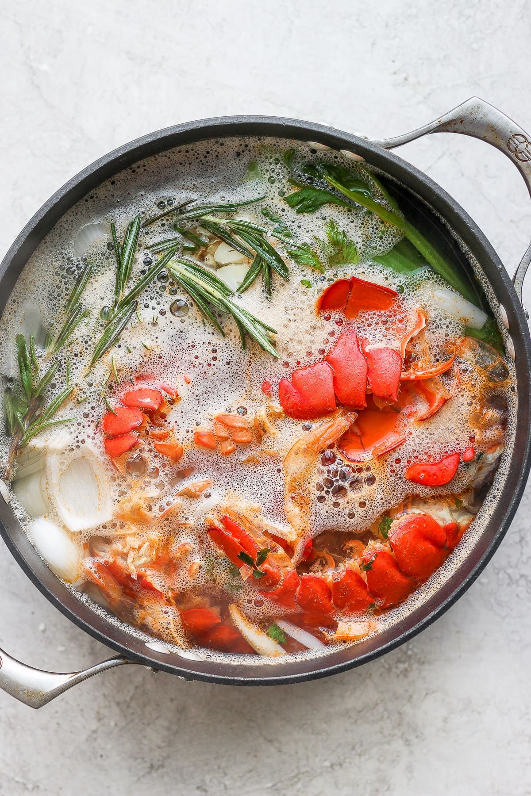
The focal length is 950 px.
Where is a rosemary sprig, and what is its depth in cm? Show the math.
Position in the image: (201, 209)
Endpoints: (142, 223), (263, 198)
Size in the image = sqrt((263 - 142)^2 + (223 - 198)^2) = 124 px
Real size ≈ 6.4 cm
Distance from the camera = focal length * real size / size in the image = 950 * 6.4 / 124 = 49.0 cm
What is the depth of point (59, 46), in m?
0.526
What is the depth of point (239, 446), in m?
0.495
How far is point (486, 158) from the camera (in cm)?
52.3
